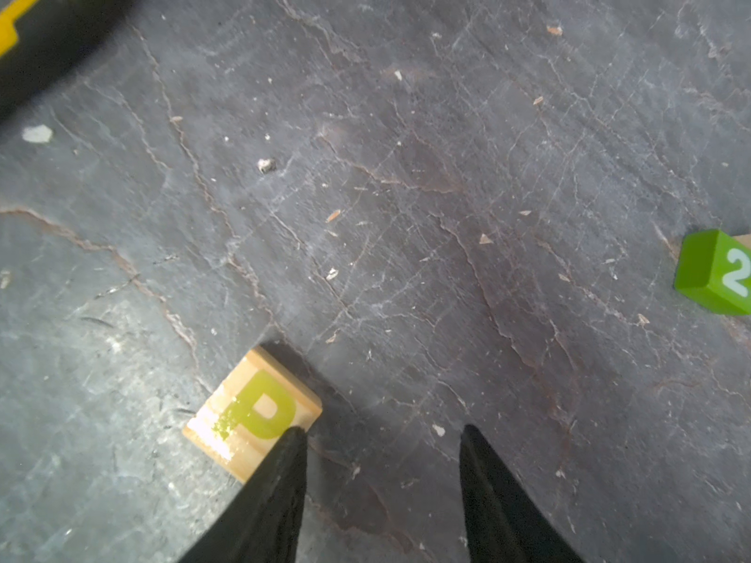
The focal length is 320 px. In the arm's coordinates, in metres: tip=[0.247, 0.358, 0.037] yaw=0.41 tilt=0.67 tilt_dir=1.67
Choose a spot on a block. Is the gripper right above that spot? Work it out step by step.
Block: at (261, 401)
Spot straight below the gripper: (370, 428)
Error right in the image ≈ -0.038 m
Error up in the image ≈ 0.013 m
Image right, in the arm's axes = (cos(yaw), sin(yaw)) = (cos(0.41), sin(0.41)) = (0.917, 0.399)
Image up, in the arm's axes = (-sin(yaw), cos(yaw)) = (-0.399, 0.917)
Move = error right · image right + error up · image up = -0.038 · (0.917, 0.399) + 0.013 · (-0.399, 0.917) = (-0.040, -0.003) m
New position = tip + move = (0.247, 0.358) + (-0.040, -0.003) = (0.207, 0.355) m
Length of the move = √((-0.040)² + (-0.003)²) = 0.040 m
Lined up (within 0.02 m)? 0.040 ≥ 0.02, so no
